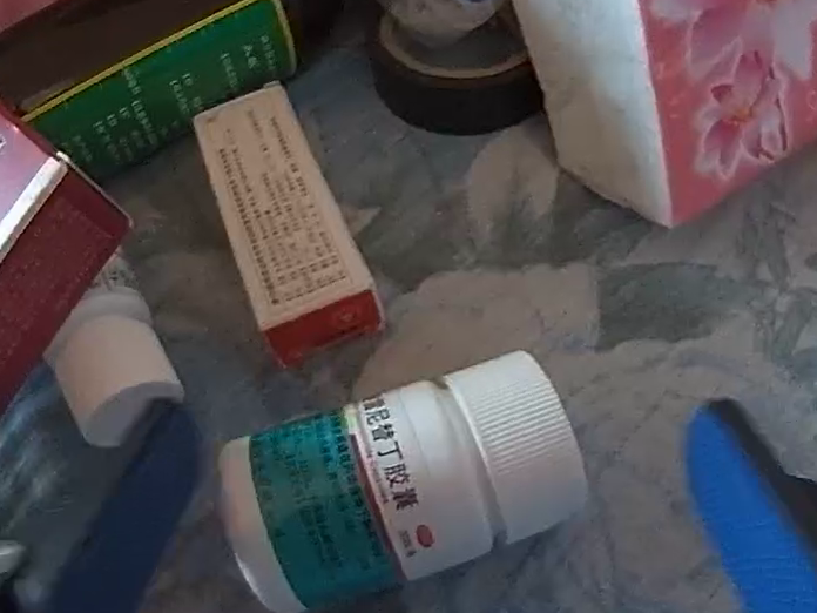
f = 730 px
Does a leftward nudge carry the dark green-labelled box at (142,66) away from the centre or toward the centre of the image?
Away from the centre.
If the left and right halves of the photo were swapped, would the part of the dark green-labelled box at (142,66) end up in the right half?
Yes.
